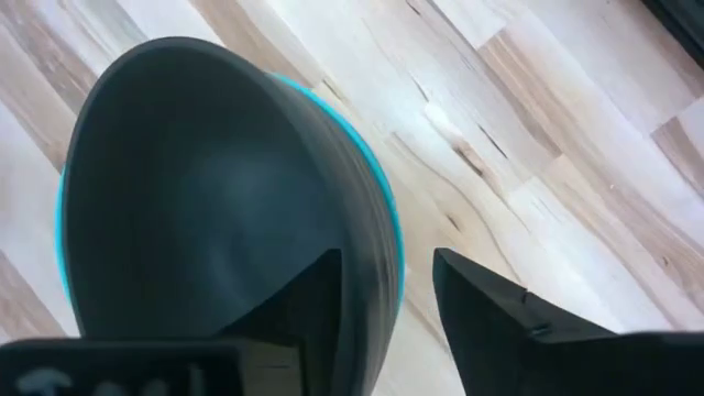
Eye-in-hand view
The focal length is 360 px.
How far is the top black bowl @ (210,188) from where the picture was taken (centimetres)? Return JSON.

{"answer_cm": 16.4}

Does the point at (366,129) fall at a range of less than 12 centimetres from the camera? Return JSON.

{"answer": false}

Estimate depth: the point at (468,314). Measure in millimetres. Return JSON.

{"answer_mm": 82}

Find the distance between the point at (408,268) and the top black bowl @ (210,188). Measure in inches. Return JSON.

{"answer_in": 6.0}

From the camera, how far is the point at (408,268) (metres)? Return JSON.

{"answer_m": 0.258}

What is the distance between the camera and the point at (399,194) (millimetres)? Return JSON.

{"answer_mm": 257}

